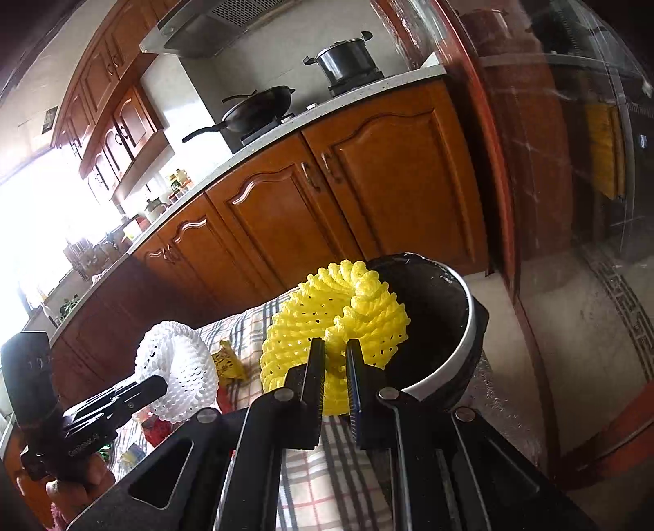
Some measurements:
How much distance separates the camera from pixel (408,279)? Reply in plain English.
The distance between the lens and pixel (408,279) is 33.6 cm.
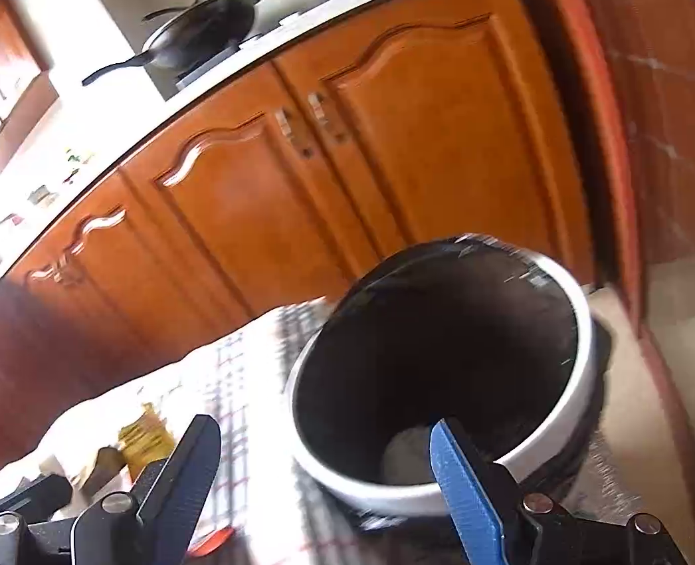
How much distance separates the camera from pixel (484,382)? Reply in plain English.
The distance between the lens and pixel (484,382) is 34.2 cm.
